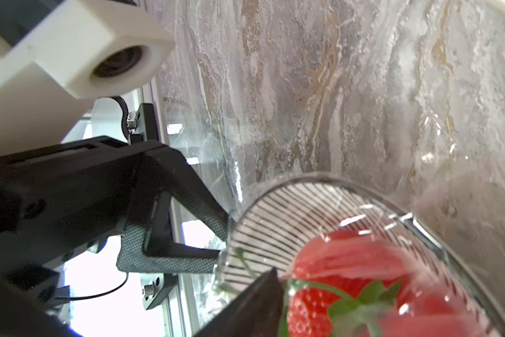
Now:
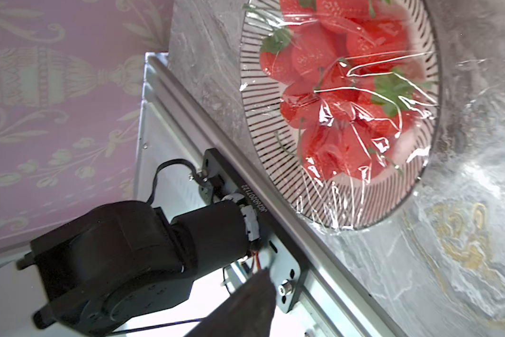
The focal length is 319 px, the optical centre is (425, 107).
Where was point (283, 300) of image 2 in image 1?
[145, 299]
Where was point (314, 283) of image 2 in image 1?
[174, 298]
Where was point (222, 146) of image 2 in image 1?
[157, 106]
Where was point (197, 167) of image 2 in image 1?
[129, 111]
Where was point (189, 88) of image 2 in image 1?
hidden
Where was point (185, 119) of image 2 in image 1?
hidden
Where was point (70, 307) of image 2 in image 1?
moved
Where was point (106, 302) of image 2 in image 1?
moved
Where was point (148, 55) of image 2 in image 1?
out of view
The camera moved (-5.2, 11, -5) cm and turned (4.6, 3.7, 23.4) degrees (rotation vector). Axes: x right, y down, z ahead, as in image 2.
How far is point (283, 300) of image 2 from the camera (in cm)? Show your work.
In image 1: (145, 299)
Lens distortion: small, but non-square pixels can throw off triangulation
Depth by eye ≈ 33.1 cm
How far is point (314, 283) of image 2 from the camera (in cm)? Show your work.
In image 1: (174, 298)
Lens distortion: small, but non-square pixels can throw off triangulation
Depth by eye ≈ 31.7 cm
